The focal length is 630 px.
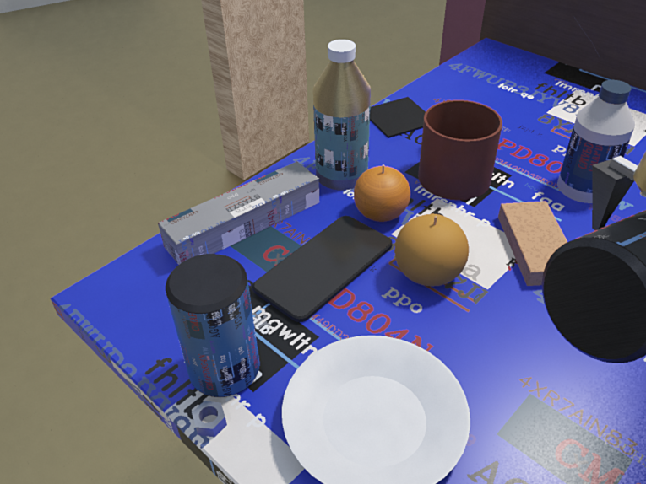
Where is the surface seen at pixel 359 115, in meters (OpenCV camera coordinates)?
(0.041, -0.144, 0.721)

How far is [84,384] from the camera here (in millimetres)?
1603

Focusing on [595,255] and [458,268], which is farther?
[458,268]

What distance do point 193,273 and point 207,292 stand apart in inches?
0.98

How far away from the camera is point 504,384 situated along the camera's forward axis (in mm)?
571

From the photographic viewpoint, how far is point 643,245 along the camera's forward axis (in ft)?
1.119

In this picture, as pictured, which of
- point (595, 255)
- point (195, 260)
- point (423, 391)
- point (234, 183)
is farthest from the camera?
point (234, 183)

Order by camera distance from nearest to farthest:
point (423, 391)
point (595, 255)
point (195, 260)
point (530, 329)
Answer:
point (595, 255), point (195, 260), point (423, 391), point (530, 329)

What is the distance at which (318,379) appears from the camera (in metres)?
0.565

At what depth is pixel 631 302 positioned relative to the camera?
1.102 feet

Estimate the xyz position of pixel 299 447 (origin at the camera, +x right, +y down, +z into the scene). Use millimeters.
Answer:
(-19, 166, 510)

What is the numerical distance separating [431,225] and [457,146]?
5.32 inches

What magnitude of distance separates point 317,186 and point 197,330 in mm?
300

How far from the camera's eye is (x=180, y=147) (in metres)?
2.390

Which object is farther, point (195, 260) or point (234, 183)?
point (234, 183)

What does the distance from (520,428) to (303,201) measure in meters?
0.352

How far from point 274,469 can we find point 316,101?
0.405 meters

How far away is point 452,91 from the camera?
0.960 metres

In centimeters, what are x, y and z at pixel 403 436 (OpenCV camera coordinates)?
(6.7, 16.3, 53.0)

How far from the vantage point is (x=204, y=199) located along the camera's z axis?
2152mm

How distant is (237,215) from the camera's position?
695 mm

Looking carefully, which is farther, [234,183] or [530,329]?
[234,183]

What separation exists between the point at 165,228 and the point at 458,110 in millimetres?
383
